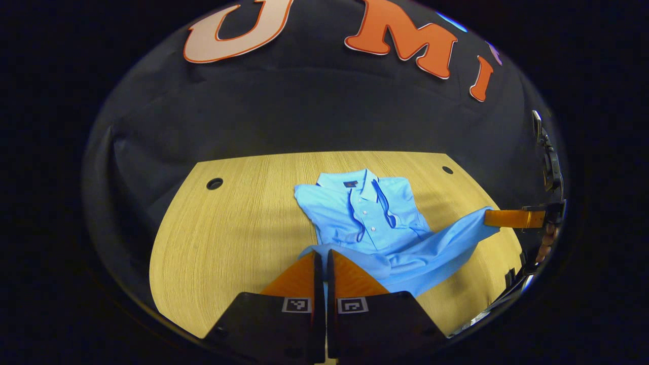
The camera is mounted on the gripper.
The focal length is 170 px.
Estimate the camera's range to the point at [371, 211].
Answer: 14.1 in
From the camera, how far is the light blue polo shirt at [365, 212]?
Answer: 13.9 in
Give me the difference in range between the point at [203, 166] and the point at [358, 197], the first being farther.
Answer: 3.5 in
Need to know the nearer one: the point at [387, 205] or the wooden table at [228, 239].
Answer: the wooden table at [228, 239]
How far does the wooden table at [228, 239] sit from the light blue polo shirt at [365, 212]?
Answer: 12.0 in
